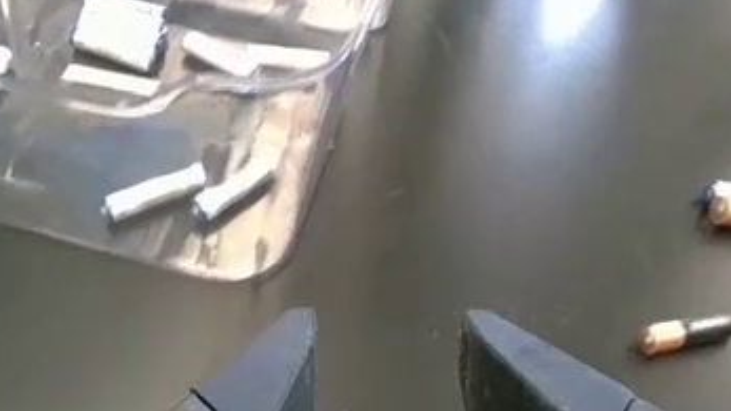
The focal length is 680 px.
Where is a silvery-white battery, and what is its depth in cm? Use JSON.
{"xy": [175, 186], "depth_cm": 28.7}
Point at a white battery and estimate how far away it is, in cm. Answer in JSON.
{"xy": [218, 199], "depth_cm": 28.5}
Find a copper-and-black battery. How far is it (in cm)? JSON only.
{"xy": [670, 336], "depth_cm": 25.7}
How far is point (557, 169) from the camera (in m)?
0.324
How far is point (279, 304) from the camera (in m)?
0.255
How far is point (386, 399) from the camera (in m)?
0.234
